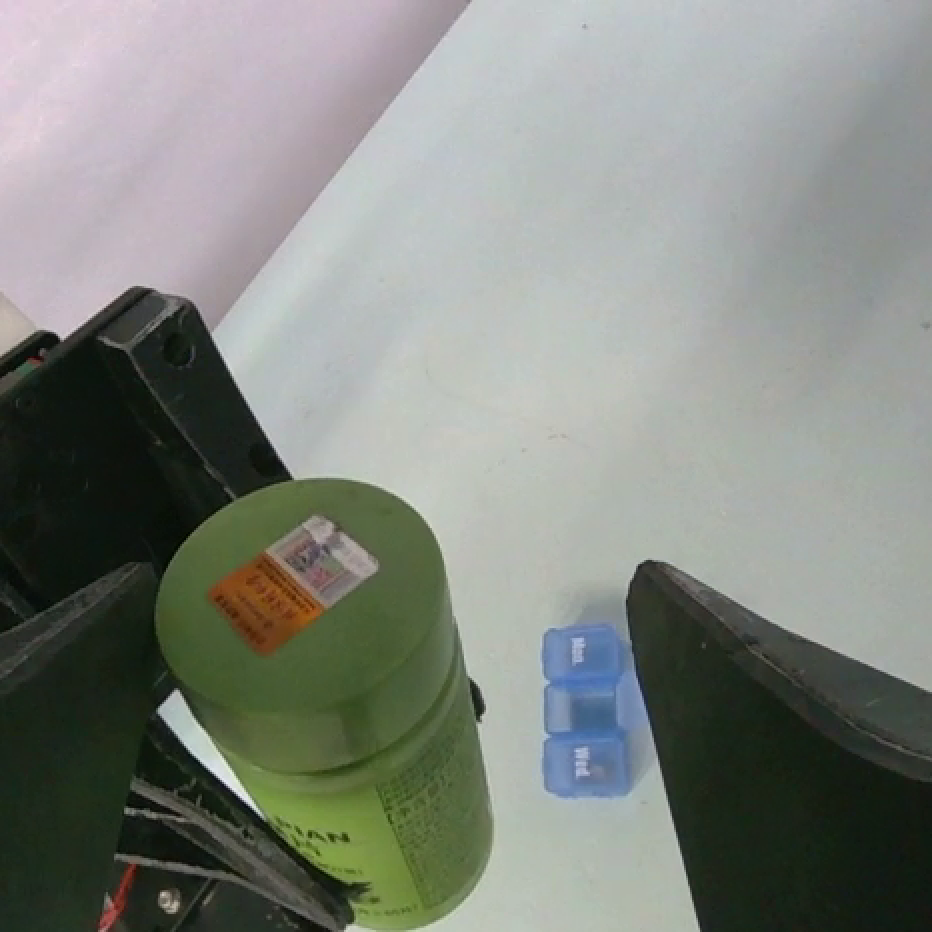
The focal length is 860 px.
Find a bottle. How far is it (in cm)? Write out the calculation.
Pixel: (337, 659)
Endpoints: (211, 739), (467, 676)
Size in the image = √((467 − 211)² + (739 − 676)²) = 264 px
Real size ≈ 4.4 cm
Depth = focal length × real size ÷ size in the image = 860 × 4.4 ÷ 264 = 14.3 cm
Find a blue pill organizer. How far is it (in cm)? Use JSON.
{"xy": [587, 713], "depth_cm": 43.9}
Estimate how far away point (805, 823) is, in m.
0.09
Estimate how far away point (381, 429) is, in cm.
62.3
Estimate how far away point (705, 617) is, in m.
0.12
